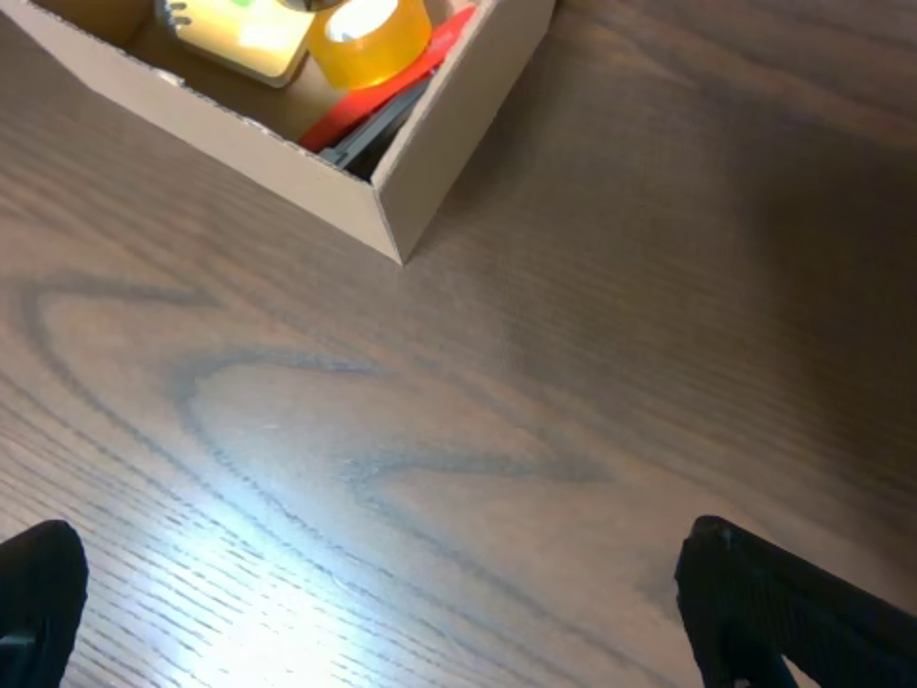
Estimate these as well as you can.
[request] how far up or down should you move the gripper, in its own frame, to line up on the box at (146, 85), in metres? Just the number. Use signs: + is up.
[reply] 0.063
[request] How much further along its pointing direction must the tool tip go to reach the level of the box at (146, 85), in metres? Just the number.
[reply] 0.169
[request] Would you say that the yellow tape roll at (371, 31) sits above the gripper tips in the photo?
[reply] Yes.
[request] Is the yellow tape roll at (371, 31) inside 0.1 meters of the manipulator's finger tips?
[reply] No.
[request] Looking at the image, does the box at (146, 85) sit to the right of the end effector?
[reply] No.
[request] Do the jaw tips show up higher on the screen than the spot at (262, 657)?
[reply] Yes.
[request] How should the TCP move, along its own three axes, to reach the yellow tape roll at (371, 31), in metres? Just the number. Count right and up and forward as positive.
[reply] (-0.002, 0.082, 0.215)
